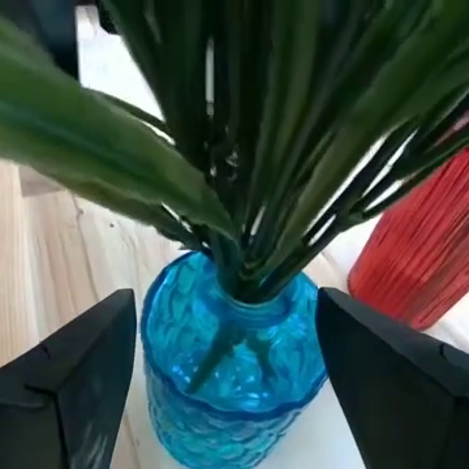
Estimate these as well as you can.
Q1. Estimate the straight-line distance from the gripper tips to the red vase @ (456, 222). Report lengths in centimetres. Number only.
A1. 11.7

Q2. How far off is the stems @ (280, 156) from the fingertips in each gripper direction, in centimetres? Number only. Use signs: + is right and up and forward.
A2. (0.5, 4.3, -2.2)

